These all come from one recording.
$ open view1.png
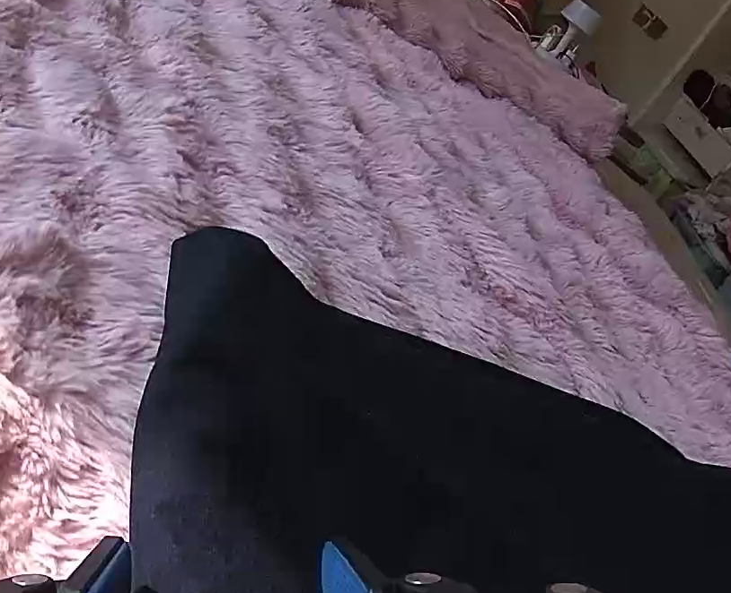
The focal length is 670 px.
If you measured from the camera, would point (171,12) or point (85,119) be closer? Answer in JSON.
{"estimate": "point (85,119)"}

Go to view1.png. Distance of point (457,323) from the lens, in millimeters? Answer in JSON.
{"estimate_mm": 393}

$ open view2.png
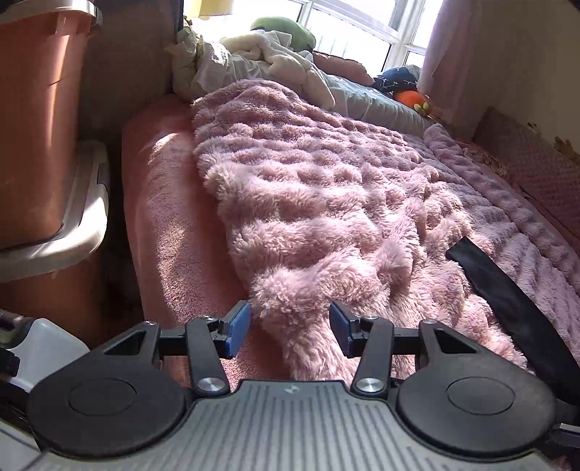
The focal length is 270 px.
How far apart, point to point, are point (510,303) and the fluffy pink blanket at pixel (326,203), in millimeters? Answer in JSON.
{"estimate_mm": 328}

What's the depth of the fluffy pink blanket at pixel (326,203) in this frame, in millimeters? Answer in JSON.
{"estimate_mm": 360}

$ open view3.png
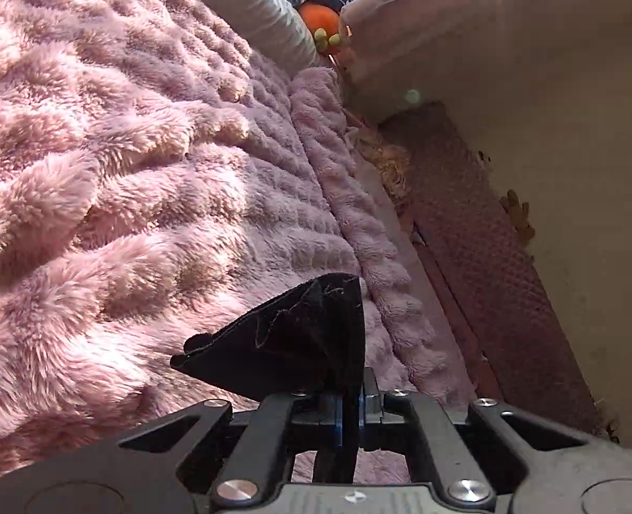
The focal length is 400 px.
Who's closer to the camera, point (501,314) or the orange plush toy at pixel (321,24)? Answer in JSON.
{"estimate": "orange plush toy at pixel (321,24)"}

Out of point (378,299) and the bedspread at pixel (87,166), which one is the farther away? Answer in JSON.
{"estimate": "point (378,299)"}

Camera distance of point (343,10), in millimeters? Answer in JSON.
{"estimate_mm": 1185}

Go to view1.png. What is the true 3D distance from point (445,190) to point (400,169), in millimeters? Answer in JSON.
{"estimate_mm": 39}

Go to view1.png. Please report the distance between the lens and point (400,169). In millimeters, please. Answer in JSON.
{"estimate_mm": 507}

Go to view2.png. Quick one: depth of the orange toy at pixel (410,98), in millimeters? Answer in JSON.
{"estimate_mm": 1324}

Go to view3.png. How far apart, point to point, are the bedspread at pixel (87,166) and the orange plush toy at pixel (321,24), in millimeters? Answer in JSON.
{"estimate_mm": 1240}

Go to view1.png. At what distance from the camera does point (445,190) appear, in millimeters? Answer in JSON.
{"estimate_mm": 515}

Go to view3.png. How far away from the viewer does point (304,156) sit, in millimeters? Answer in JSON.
{"estimate_mm": 841}

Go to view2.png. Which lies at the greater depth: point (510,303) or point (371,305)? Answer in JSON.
{"estimate": "point (510,303)"}

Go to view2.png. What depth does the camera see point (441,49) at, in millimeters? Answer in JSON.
{"estimate_mm": 1069}

